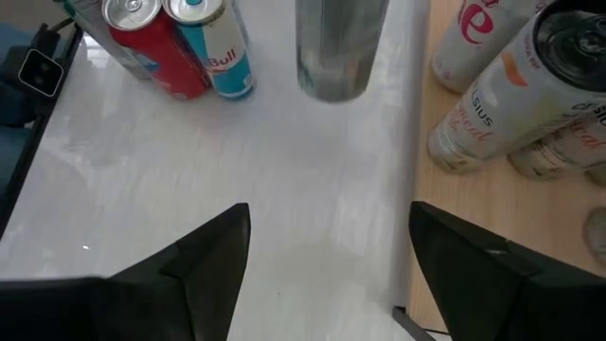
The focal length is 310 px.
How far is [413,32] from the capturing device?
0.383 m

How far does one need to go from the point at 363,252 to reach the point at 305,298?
2.99 inches

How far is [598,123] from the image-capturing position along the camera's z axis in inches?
7.54

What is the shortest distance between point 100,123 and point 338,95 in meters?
0.306

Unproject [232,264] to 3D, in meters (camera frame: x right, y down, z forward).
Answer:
(-0.019, 0.026, 0.085)

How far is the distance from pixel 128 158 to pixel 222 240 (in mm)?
341

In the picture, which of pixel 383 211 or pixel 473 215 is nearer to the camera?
pixel 473 215

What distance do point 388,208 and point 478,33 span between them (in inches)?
7.10

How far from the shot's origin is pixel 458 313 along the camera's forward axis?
8.1 cm

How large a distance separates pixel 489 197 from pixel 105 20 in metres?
0.378

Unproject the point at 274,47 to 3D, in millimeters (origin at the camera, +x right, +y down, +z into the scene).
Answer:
(-33, -155, 389)

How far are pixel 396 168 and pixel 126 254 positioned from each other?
312mm

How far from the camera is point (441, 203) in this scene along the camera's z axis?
11.12 inches

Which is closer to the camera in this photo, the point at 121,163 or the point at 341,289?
the point at 341,289

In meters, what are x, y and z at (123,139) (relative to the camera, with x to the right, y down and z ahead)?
(-0.213, -0.036, 0.369)

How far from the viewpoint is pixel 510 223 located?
274 mm

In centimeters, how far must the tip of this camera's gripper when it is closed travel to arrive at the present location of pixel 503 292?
5.6

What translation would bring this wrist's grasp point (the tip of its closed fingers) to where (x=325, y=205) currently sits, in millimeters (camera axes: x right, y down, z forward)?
(17, 20, 226)

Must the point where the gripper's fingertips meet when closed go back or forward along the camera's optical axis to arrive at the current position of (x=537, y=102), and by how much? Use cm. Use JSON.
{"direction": "forward", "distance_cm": 5.3}

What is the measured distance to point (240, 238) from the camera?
0.298 feet

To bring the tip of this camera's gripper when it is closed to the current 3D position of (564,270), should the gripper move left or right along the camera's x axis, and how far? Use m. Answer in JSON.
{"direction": "right", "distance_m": 0.043}

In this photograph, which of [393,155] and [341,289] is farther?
[393,155]

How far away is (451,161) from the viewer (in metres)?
0.273

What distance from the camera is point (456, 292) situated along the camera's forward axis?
0.081m

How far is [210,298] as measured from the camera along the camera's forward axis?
0.071 metres

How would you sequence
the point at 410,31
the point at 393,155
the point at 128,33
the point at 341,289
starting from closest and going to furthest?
the point at 128,33
the point at 341,289
the point at 393,155
the point at 410,31

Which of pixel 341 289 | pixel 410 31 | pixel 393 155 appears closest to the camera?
pixel 341 289
